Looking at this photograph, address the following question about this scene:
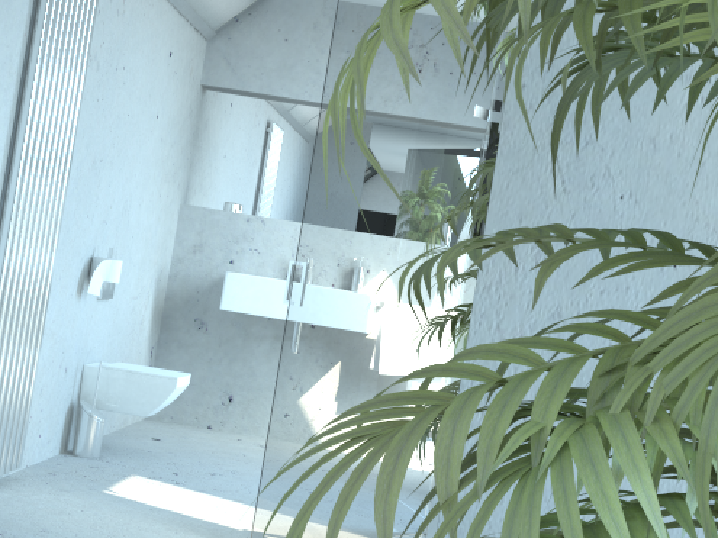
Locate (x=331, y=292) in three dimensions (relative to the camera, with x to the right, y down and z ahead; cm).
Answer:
(-4, 4, 196)

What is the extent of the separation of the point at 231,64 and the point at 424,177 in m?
0.34

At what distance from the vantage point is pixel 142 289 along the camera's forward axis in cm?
198

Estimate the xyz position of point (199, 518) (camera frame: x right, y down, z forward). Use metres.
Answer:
(-0.24, 0.38, 1.97)

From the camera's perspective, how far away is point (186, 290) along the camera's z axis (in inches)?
77.7

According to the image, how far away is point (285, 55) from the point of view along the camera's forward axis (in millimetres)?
1970

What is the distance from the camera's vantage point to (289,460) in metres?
1.96

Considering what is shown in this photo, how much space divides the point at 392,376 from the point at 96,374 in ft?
1.48

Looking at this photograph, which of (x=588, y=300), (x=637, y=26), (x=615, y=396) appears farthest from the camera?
(x=588, y=300)

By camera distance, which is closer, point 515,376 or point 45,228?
point 515,376

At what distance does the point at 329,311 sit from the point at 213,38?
0.45 meters

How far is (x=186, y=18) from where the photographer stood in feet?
6.50

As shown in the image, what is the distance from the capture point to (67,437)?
198cm

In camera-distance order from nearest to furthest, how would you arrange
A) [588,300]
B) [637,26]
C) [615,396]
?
[615,396] < [637,26] < [588,300]

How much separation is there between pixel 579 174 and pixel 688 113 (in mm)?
774

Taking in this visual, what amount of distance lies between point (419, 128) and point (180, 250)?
1.34 ft

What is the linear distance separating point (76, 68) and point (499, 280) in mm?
723

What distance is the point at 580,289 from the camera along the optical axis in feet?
6.28

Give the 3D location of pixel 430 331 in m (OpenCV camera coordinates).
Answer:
(0.11, 0.09, 1.95)

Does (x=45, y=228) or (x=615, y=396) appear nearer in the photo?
(x=615, y=396)

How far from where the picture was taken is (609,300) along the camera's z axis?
1.91m

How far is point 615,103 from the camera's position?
6.28 feet

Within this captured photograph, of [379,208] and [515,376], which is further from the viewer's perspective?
[379,208]
